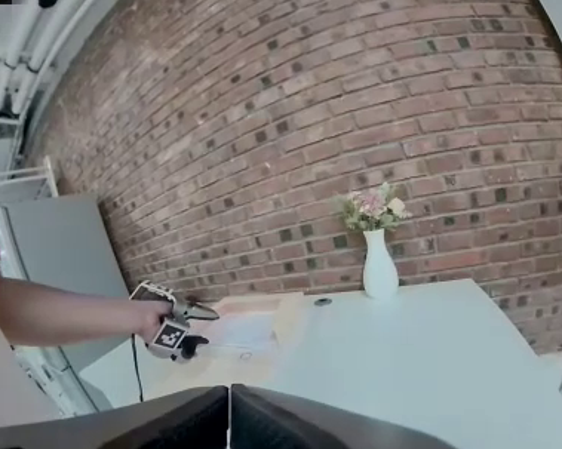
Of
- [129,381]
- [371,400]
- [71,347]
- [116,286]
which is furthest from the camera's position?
[116,286]

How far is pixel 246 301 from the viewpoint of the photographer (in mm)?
835

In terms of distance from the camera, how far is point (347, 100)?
792 mm

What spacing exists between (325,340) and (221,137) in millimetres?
874

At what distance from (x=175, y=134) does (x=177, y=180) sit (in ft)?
0.748

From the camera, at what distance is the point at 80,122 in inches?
48.85

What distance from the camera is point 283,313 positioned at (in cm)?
64.6

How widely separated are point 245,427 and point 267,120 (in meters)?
0.951

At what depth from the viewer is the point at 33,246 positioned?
0.729 m

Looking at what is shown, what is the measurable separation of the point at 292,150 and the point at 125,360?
3.427 feet

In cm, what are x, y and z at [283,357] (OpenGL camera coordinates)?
(2.1, -34.4, -52.5)

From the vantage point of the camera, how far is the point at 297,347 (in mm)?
563

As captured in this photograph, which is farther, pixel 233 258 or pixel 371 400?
pixel 233 258

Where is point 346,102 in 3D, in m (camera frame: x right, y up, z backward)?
(0.240, 0.431, -0.795)

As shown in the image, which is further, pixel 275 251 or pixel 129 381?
pixel 275 251

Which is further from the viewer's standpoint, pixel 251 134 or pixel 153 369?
pixel 251 134

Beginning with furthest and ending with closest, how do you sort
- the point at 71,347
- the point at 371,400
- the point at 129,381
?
1. the point at 71,347
2. the point at 129,381
3. the point at 371,400

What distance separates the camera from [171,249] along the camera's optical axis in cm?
112.5

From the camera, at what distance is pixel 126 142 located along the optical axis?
111.9 cm

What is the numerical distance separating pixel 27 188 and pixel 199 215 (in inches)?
71.82

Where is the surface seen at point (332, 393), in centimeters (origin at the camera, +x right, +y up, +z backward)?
(12.5, -33.5, -38.5)

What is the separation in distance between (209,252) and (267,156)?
0.518 m

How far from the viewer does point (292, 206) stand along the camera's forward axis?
2.947 feet
